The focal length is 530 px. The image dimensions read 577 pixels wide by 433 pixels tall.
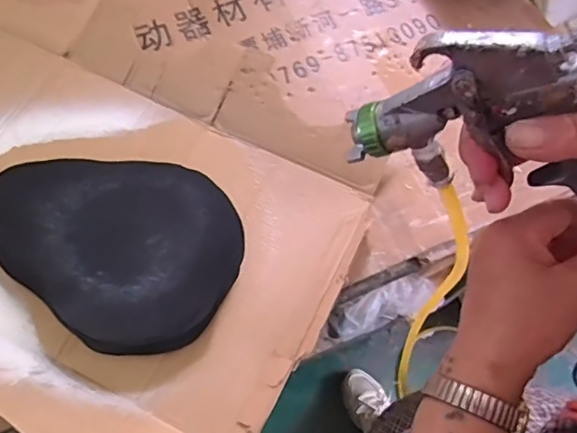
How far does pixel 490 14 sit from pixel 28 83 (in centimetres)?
69.9

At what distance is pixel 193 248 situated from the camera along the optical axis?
60.0cm

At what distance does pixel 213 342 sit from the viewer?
606 millimetres

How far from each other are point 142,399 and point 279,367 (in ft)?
0.501

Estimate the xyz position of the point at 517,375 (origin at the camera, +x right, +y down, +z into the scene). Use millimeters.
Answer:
(123, 86, 288)

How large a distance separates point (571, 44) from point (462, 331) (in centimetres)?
16.4

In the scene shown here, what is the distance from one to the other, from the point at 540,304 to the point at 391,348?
1.062 metres

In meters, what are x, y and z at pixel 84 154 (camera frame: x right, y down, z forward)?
(-0.268, -0.082, 0.683)

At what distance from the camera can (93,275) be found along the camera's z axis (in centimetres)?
57.5

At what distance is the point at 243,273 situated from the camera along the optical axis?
64.2 centimetres

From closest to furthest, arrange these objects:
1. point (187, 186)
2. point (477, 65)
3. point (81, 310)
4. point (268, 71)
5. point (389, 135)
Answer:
point (477, 65) → point (389, 135) → point (81, 310) → point (187, 186) → point (268, 71)

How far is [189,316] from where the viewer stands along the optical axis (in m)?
0.578

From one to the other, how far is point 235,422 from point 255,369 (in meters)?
0.060

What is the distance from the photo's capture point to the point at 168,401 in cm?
57.0

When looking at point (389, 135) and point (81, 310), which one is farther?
point (81, 310)

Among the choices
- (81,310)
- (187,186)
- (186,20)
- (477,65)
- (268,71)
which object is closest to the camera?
(477,65)

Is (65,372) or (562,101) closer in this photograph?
(562,101)

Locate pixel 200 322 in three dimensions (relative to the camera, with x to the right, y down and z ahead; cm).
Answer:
(-9.8, 11.9, 58.5)

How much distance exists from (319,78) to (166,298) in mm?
388

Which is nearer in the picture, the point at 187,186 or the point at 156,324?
the point at 156,324

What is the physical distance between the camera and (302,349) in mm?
597

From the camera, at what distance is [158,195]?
61.8cm

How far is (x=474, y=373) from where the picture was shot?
0.953ft
